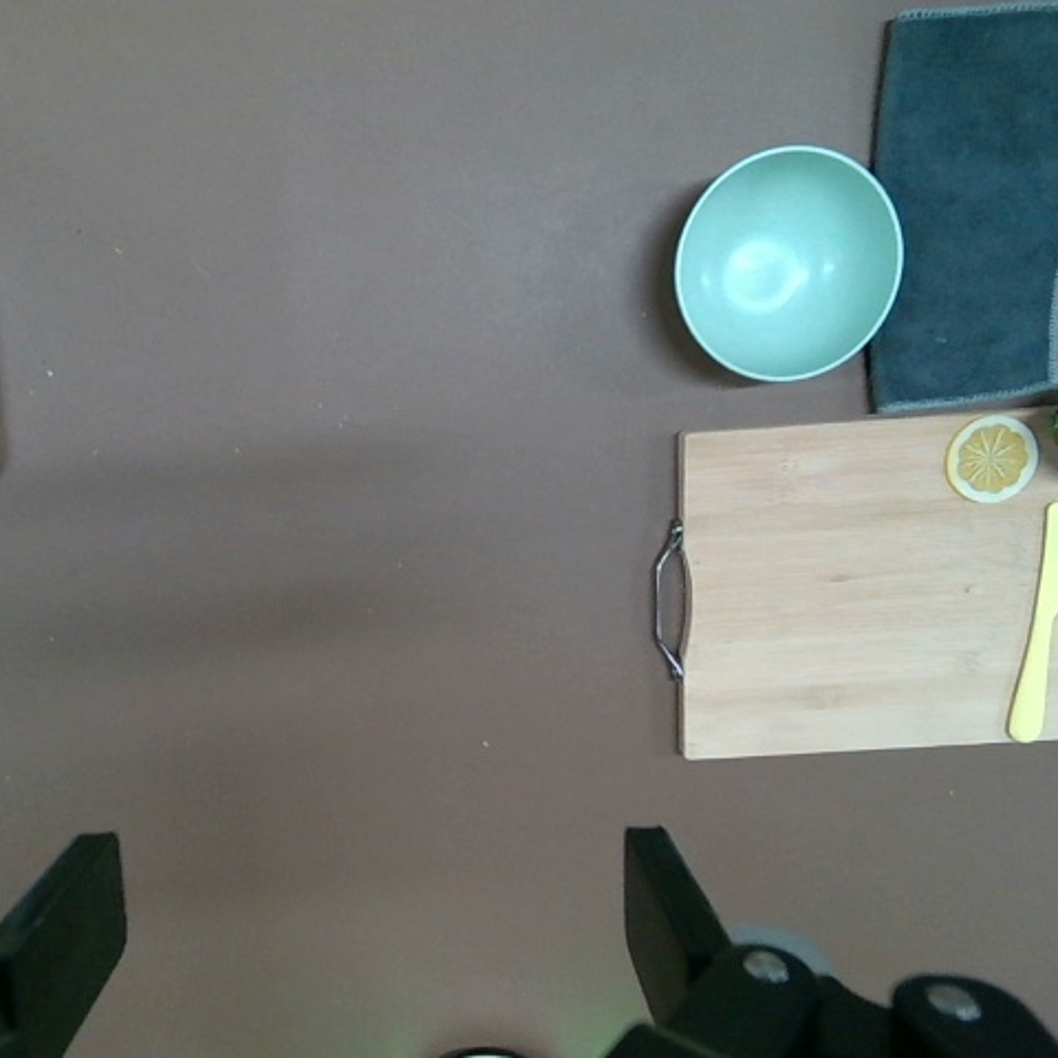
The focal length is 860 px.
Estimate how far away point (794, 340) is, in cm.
53.4
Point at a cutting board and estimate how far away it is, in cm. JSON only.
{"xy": [860, 596], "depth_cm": 58.1}
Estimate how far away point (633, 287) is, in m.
0.55
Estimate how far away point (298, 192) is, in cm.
54.3
